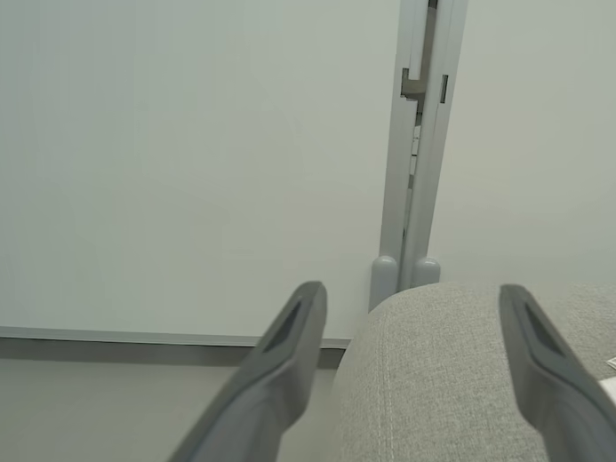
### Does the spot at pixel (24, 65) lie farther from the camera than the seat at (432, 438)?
yes

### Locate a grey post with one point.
(430, 119)

